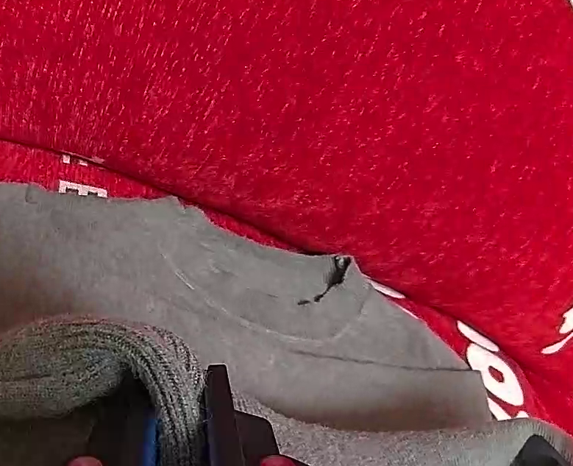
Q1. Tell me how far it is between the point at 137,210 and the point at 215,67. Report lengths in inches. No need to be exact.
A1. Approx. 4 inches

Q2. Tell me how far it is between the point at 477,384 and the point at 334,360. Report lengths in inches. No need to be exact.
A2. Approx. 7 inches

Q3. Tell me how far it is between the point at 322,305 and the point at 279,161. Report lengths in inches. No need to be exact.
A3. Approx. 4 inches

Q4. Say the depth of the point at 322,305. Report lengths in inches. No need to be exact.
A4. Approx. 13 inches

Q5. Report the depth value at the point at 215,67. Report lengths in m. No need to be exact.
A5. Approx. 0.22 metres

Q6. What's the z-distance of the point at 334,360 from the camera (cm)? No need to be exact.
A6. Approx. 29 centimetres

